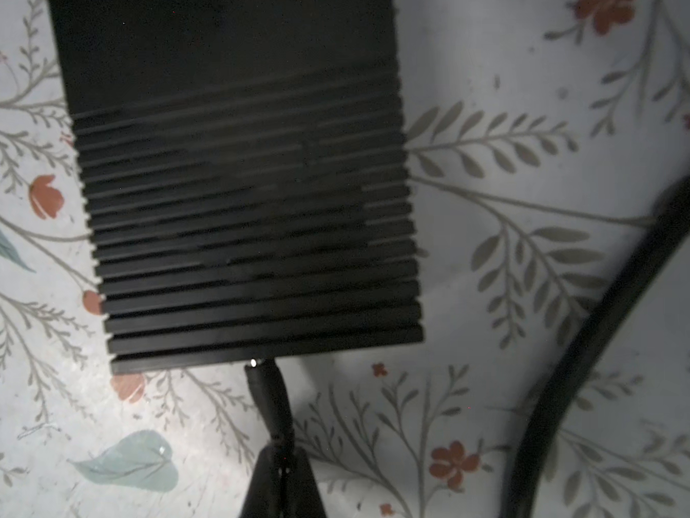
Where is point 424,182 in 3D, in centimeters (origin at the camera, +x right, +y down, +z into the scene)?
(1.9, -1.8, 9.4)

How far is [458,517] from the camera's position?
4.12 inches

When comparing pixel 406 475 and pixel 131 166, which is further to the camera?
pixel 406 475

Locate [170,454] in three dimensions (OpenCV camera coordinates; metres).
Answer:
(-0.053, 0.056, 0.096)

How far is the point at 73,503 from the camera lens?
0.095m

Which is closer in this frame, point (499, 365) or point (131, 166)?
point (131, 166)

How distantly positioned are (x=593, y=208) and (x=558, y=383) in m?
0.042

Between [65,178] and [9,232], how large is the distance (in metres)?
0.024

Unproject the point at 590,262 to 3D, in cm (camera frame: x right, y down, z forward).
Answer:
(6.0, 0.1, 10.0)

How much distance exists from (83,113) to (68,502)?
11.2 cm

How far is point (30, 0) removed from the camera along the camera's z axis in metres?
0.081

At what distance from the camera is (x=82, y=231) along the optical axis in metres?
0.088

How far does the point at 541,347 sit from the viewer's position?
10.1 centimetres

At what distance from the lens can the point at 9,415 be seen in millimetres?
91

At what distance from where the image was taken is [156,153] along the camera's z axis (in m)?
0.065

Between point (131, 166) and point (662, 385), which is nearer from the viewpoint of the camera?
point (131, 166)

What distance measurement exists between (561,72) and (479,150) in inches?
0.96

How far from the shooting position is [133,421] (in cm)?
9.4

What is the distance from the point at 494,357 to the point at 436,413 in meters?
0.021

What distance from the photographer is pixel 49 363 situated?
3.56 inches

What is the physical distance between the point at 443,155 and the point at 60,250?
0.356 feet
